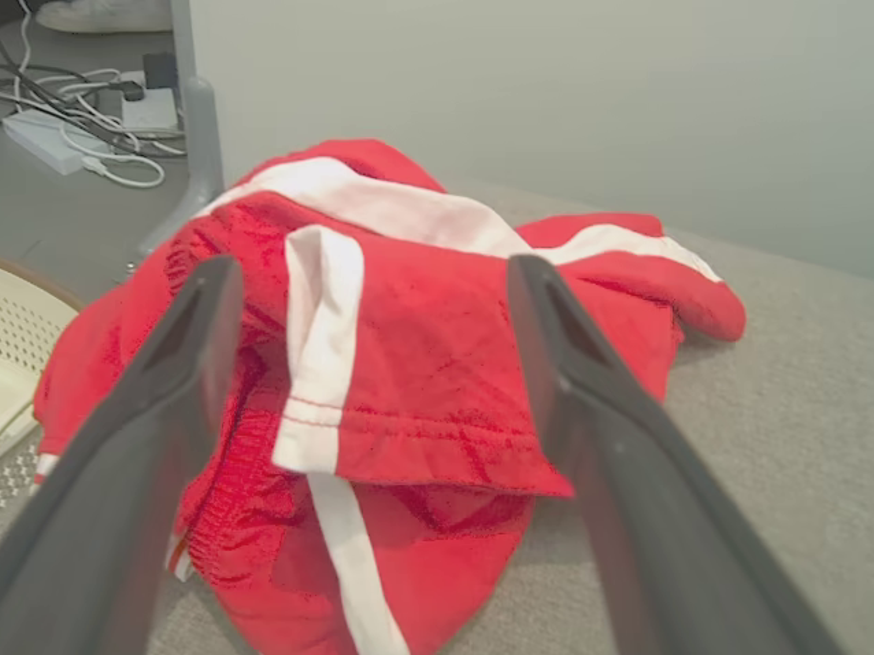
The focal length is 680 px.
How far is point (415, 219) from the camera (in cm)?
22.0
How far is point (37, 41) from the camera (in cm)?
142.1
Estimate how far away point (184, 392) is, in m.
0.081
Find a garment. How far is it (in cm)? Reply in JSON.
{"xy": [399, 391], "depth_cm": 18.0}
